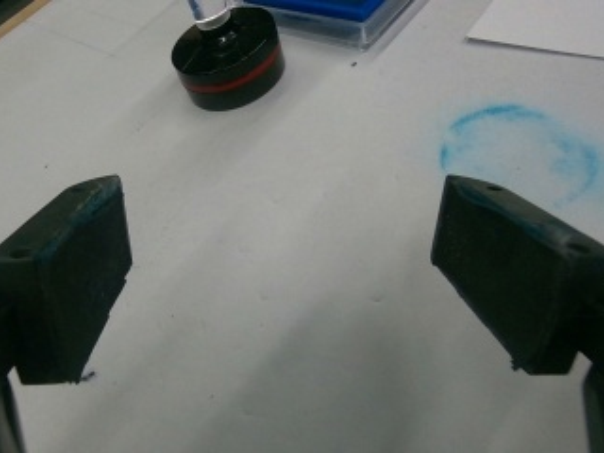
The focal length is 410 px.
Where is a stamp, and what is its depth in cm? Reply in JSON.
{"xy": [227, 65], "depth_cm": 18.1}
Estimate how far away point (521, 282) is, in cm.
7.7
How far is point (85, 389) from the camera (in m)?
0.137
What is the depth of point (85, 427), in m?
0.130
